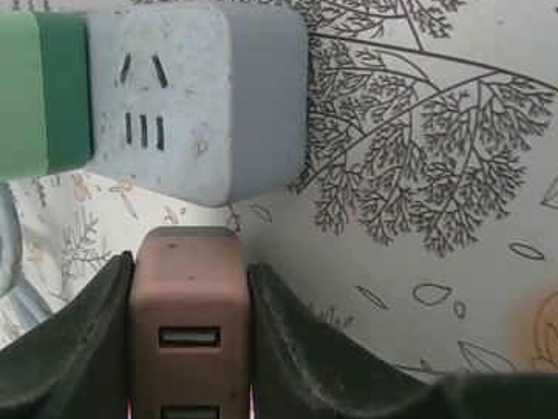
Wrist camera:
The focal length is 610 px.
<question>Suppose a robot must pull the brown USB plug, not push it, so it lines up with the image centre. Which side of the brown USB plug should the gripper hold, right or left?
[A] left [B] right</question>
<answer>B</answer>
<question>If the robot grabbed at the view's centre and missed the brown USB plug, on which side of the brown USB plug did that attempt land, left or right?
[A] left [B] right</question>
<answer>B</answer>
